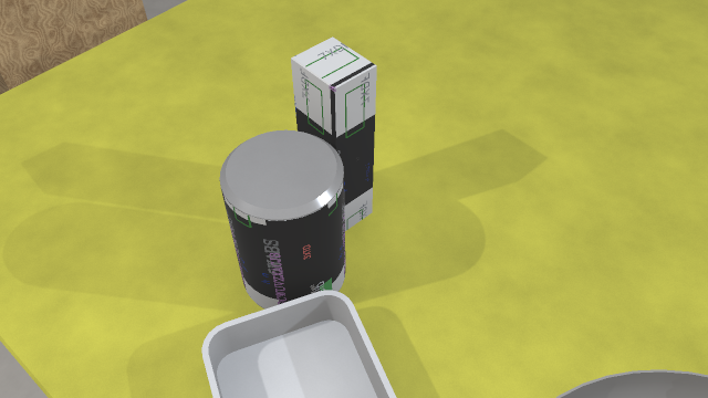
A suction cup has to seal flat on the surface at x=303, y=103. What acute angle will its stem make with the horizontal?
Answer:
0 deg
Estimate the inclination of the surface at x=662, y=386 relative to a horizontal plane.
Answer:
78 deg
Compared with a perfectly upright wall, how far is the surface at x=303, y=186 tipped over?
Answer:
90 deg
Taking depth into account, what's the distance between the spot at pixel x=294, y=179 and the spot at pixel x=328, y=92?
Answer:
2 in
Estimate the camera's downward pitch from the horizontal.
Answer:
48 deg
